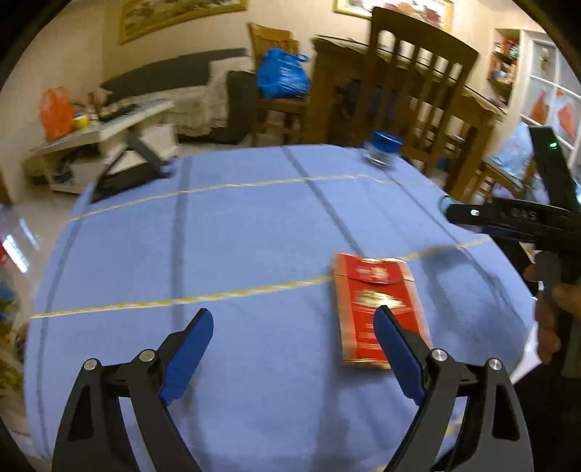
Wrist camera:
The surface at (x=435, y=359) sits 2.5 in from the camera.
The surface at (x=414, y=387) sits 2.4 in from the camera.
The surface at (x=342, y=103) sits 30.2 in from the camera.
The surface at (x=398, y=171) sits 14.6 in from the camera.
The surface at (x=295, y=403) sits 4.5 in from the camera.
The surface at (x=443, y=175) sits 65.1 in from the camera.
